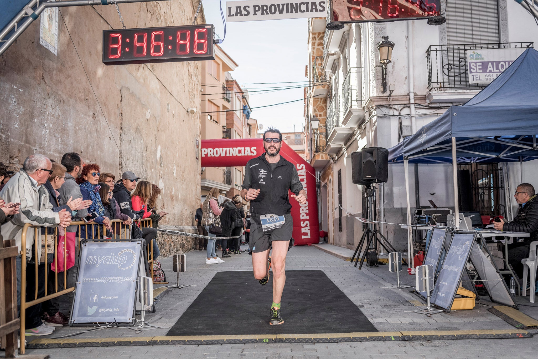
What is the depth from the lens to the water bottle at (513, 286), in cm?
599.6
